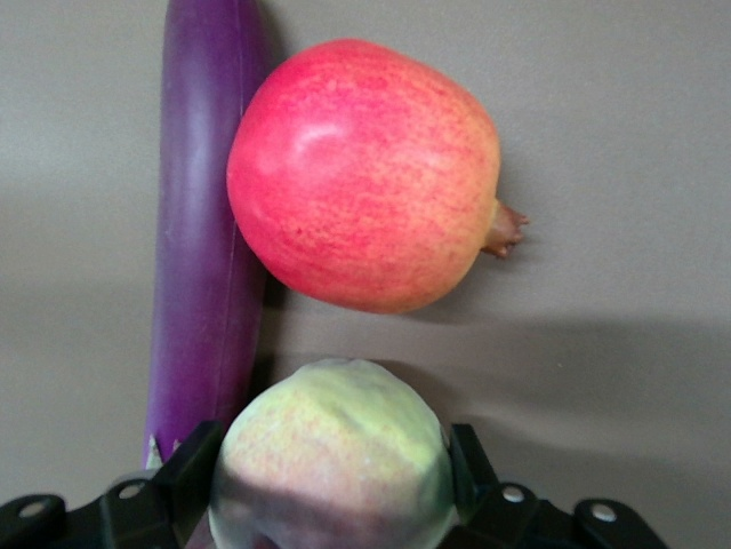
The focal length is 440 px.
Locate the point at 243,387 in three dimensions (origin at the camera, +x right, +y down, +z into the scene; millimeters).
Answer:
(-47, 42, 166)

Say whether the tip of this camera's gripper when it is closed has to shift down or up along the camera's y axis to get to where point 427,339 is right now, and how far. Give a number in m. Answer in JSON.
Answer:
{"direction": "up", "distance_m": 0.036}

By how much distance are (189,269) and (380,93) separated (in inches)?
3.52

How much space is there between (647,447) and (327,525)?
0.113 meters

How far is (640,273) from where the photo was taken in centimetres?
15.0

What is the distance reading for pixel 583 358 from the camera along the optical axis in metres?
0.156

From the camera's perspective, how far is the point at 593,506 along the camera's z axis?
101 millimetres

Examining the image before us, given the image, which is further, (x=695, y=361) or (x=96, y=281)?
(x=96, y=281)

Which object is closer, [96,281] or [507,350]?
[507,350]

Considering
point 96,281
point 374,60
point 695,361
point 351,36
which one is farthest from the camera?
point 96,281

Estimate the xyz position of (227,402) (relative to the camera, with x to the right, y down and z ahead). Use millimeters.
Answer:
(-51, 46, 160)

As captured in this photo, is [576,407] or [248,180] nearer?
[248,180]

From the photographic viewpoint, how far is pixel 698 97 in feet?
0.472

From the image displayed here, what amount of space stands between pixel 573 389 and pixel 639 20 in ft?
0.419

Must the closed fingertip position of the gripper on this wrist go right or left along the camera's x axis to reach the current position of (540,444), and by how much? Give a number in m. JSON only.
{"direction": "right", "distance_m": 0.074}

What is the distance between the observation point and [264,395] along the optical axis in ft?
0.459

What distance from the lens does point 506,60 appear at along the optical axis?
0.157 meters

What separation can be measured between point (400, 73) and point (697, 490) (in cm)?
16.4

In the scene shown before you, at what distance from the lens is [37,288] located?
209 mm

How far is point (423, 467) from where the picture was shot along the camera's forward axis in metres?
0.126

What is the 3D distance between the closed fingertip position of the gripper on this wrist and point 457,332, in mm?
59

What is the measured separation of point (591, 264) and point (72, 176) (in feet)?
0.732

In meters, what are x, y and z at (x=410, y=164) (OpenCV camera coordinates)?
(0.009, -0.025, 0.099)

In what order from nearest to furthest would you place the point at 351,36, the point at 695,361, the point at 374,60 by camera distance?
the point at 374,60 < the point at 695,361 < the point at 351,36

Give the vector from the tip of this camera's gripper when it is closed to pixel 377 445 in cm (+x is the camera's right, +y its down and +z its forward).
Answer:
(1.3, -1.3, -4.1)

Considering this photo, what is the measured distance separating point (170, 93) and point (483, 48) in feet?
0.362

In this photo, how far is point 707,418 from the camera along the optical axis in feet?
0.479
